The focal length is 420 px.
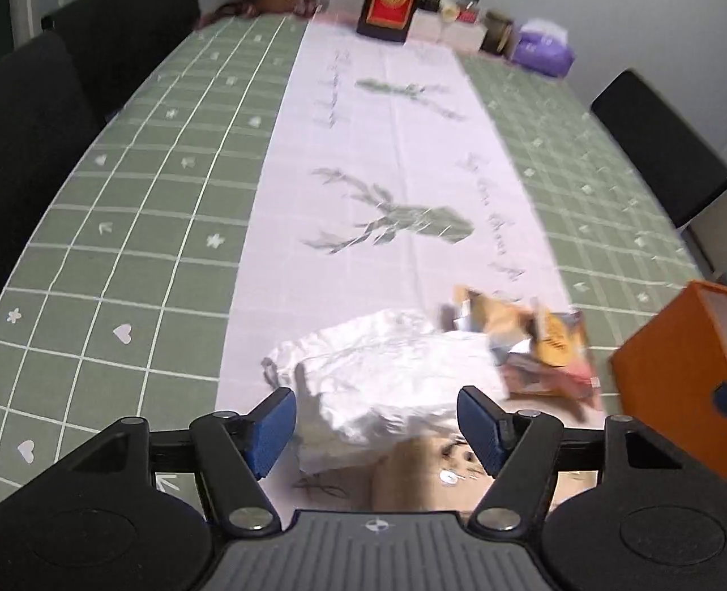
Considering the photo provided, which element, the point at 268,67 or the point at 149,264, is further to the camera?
the point at 268,67

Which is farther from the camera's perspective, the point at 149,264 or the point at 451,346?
the point at 149,264

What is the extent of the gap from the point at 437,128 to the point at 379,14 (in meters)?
0.337

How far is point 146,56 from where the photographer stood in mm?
478

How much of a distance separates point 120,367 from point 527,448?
25.1cm

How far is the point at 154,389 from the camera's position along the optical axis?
0.239 metres

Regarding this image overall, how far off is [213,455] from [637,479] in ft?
0.273

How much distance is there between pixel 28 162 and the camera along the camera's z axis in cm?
28.5

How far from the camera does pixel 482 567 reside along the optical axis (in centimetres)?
4.8

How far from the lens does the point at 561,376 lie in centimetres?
27.2

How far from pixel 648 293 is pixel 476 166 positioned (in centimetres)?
25.5

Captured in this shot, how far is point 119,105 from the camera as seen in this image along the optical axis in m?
0.416

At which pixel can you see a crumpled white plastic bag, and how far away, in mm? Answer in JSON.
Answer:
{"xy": [375, 370], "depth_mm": 202}

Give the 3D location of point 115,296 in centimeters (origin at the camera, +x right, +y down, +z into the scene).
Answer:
(-18.0, 0.1, 26.9)

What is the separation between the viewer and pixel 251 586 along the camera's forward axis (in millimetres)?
45

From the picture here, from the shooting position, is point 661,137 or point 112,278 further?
point 661,137

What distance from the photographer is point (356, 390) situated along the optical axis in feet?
0.630

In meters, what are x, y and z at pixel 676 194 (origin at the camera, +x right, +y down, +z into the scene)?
(0.537, -0.174, 0.566)
